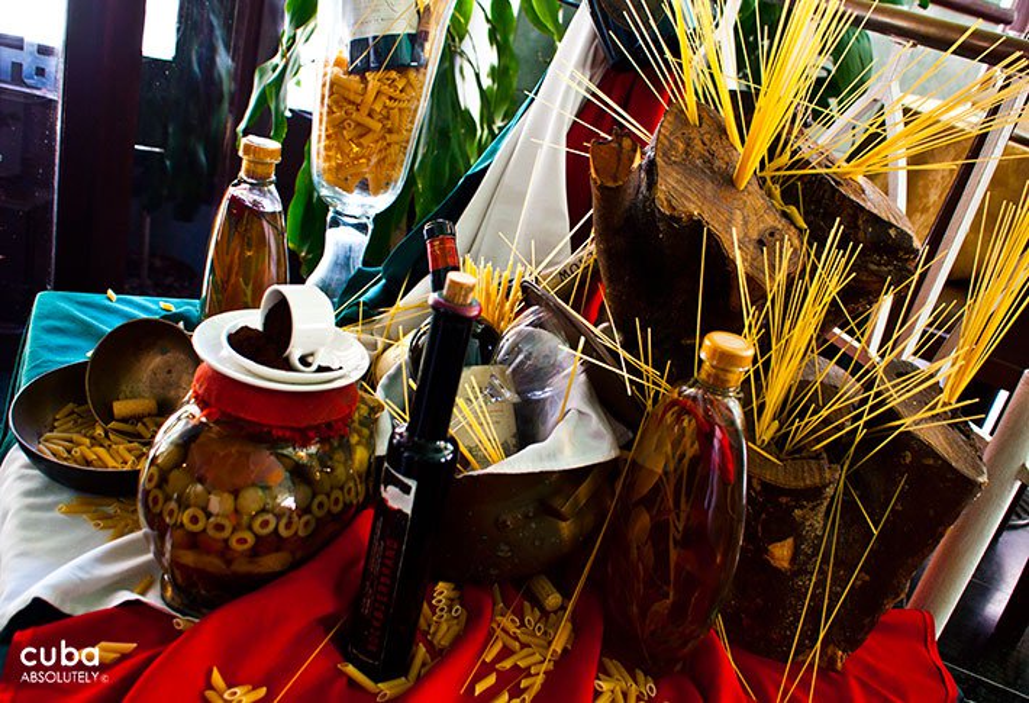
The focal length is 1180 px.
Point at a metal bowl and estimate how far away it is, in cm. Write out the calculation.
Pixel: (518, 522)
Edges: (436, 551), (609, 489)
Size in the image = sqrt((609 - 436)^2 + (551 - 489)^2) = 184 px
True size ≈ 15.1 cm
Distance from the camera = focal length * true size / size in the image = 1180 * 15.1 / 184 = 96.8 cm
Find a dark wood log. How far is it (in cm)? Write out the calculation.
Pixel: (907, 525)
Edges: (832, 664), (936, 392)
Size in the image = sqrt((936 - 832)^2 + (664 - 392)^2) = 291 px
True size ≈ 25.9 cm
Distance from the camera = focal length * true size / size in the image = 1180 * 25.9 / 291 = 105.0 cm
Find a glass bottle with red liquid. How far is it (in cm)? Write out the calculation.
Pixel: (680, 515)
Edges: (645, 668), (723, 332)
Size in the image = sqrt((723 - 645)^2 + (668 - 332)^2) = 345 px
True size ≈ 27.6 cm
Distance from the camera = focal length * true size / size in the image = 1180 * 27.6 / 345 = 94.4 cm
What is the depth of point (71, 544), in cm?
98.5
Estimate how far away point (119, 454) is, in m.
1.065
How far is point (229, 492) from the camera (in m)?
0.872
